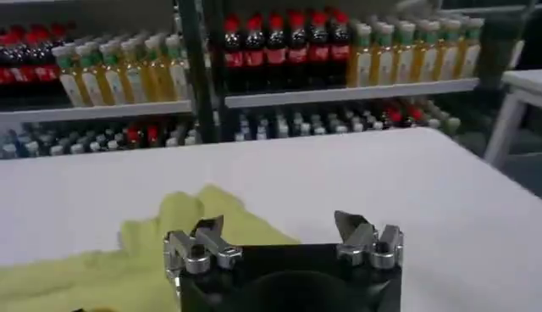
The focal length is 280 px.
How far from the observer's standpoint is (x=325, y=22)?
90.8cm

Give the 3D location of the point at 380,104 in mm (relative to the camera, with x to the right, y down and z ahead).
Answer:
(442, -236, 1164)

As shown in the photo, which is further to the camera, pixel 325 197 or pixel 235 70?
pixel 235 70

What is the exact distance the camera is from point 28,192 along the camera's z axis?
39.4cm

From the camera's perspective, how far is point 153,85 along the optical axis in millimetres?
958

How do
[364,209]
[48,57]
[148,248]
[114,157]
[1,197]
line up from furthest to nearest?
[48,57]
[114,157]
[1,197]
[364,209]
[148,248]

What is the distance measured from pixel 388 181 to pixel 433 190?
55 mm

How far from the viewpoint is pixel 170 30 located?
1.11m

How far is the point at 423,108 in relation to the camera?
45.69 inches

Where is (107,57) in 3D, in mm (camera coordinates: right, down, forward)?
(-548, -341, 910)

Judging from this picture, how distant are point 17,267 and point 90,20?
1.15m

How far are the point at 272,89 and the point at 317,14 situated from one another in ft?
0.92

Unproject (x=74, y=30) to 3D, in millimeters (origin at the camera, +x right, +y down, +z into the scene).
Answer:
(-761, -497, 1058)

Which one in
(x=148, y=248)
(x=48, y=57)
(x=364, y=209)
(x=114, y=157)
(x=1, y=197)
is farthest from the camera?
(x=48, y=57)

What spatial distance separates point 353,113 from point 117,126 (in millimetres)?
995

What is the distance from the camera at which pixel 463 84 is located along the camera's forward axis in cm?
96.8

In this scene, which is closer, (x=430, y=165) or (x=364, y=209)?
(x=364, y=209)

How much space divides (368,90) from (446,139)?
0.52 metres

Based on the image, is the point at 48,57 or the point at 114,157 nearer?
the point at 114,157

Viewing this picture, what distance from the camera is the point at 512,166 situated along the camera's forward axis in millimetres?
1722

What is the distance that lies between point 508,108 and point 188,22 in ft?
3.21

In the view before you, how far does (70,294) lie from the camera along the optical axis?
248 millimetres

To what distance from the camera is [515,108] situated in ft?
2.71
